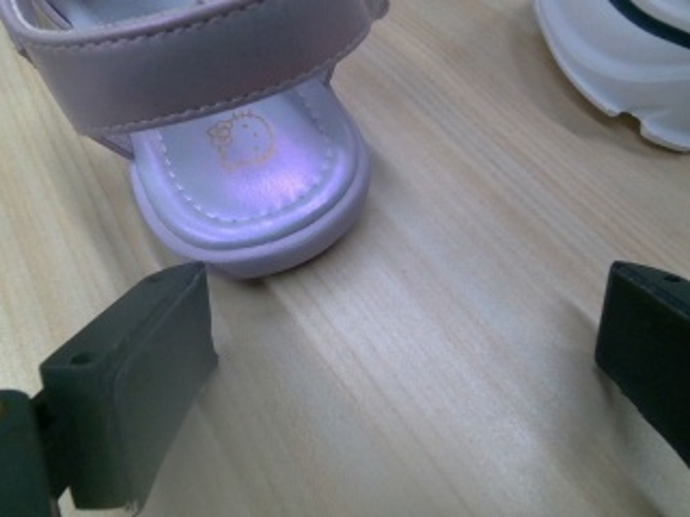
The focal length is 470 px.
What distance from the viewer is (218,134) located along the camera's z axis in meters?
0.109

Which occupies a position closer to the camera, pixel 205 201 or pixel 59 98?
pixel 59 98

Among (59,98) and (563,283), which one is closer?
(59,98)

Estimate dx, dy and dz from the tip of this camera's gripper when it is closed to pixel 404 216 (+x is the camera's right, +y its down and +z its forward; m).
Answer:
(0.002, -0.017, 0.005)

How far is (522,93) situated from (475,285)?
2.60 inches

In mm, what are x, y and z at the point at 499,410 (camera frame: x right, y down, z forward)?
(31, 31, 94)

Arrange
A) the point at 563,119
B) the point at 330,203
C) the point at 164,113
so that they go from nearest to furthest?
the point at 164,113, the point at 330,203, the point at 563,119

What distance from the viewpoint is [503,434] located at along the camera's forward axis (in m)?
0.091

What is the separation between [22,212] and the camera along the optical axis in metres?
0.121

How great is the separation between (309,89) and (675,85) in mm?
88

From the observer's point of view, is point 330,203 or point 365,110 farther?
point 365,110

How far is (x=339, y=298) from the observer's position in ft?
0.352

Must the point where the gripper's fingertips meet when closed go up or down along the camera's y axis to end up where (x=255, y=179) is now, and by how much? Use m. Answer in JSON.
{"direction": "up", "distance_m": 0.024}

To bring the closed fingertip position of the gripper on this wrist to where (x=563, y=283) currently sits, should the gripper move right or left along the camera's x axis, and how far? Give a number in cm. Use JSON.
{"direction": "right", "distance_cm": 3.8}

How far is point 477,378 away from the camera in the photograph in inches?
3.81

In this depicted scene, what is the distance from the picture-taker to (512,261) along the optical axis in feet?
0.359

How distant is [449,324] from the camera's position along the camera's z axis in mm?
103

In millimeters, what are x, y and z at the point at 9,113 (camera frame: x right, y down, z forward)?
(-97, -42, 139)

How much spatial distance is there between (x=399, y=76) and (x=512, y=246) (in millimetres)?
65

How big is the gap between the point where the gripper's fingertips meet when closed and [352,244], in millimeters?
15

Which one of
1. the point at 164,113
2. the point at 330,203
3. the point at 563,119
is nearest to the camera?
the point at 164,113

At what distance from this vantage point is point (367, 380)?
9.8 cm

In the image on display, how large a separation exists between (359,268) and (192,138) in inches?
1.91

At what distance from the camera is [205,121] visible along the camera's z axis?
0.361ft

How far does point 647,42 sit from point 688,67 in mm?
11

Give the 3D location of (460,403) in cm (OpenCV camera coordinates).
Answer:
(2.4, 3.0, 9.5)

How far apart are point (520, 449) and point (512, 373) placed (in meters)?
0.015
